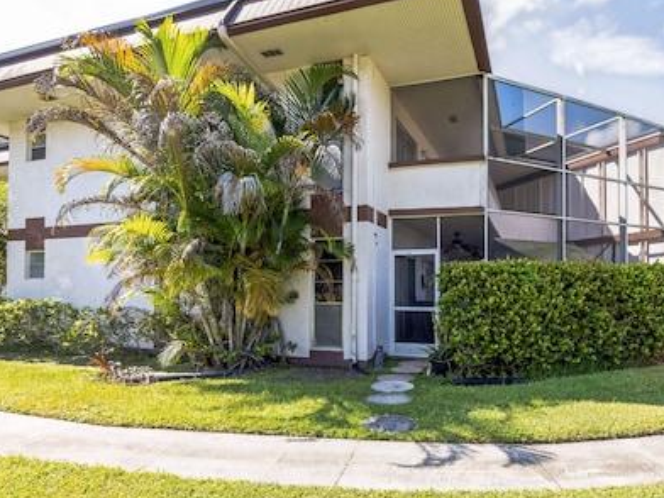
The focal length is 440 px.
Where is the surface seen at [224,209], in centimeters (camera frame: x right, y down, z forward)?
(-160, -60, 720)

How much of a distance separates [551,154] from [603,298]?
13.1 feet

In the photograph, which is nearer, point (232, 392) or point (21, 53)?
point (232, 392)

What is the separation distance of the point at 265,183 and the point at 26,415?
14.5ft

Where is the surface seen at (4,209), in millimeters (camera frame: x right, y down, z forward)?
(-8509, -1010, 13167)

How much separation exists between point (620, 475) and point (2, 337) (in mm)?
12387

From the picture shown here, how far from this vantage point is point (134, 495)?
3.64 m

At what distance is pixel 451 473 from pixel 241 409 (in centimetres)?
304

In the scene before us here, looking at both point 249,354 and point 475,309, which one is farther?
point 249,354

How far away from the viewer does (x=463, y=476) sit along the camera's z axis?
3.63 m

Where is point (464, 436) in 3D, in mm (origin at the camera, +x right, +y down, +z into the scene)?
(1465, 2046, 4521)

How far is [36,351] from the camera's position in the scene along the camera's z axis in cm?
1097

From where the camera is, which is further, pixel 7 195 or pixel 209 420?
pixel 7 195

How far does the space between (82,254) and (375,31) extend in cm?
874

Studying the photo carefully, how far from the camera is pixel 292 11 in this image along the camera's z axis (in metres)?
7.73

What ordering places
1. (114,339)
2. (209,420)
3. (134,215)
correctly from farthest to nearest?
(114,339), (134,215), (209,420)

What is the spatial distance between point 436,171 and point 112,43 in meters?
6.27

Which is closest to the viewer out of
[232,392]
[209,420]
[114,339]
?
[209,420]

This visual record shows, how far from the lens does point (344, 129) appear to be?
769 cm

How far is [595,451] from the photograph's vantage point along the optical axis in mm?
3974

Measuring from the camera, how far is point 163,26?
7990 millimetres

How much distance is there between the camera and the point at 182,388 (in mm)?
7133

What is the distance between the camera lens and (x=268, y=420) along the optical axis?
5298 millimetres
